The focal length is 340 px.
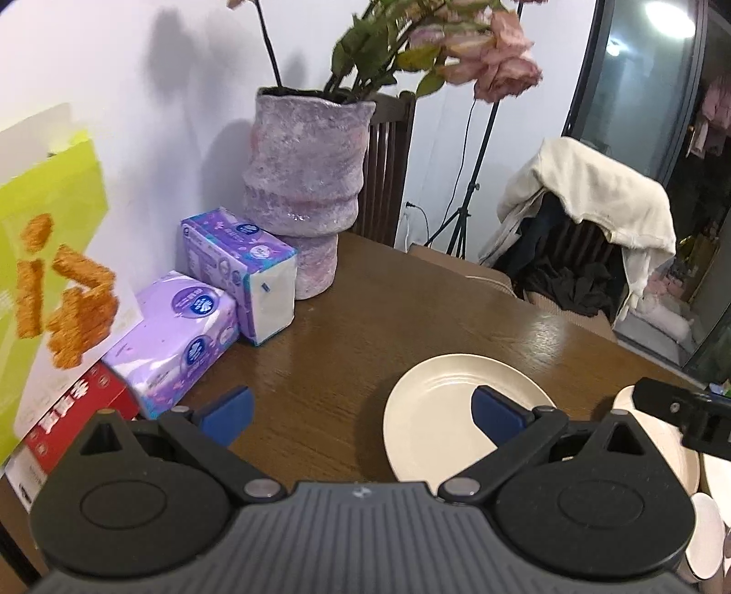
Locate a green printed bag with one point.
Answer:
[50,256]

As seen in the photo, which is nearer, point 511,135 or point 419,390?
point 419,390

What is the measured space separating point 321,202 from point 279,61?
233 mm

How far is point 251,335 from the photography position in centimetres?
34.0

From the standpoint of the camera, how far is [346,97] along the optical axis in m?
0.285

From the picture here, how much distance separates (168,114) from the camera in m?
0.258

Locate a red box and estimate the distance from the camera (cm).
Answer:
(78,411), 18.9 cm

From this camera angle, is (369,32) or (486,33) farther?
(369,32)

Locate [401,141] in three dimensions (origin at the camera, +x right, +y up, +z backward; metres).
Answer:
(0.106, 0.447, -0.859)

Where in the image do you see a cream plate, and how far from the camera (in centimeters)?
(434, 411), 31.7 centimeters

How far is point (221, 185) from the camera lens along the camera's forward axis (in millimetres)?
381

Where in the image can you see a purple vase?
(306, 183)

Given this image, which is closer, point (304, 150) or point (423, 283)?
point (304, 150)

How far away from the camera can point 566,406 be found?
358 mm

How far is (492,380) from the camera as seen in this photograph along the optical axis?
0.354 metres

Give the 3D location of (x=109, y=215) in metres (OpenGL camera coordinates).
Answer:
(-0.184, 0.065, -0.192)

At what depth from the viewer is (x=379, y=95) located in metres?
0.657

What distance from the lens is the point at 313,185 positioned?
1.046 feet

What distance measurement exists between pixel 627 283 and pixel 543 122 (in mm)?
834

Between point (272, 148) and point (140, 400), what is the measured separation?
25.5cm

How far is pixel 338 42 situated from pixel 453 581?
12.93 inches
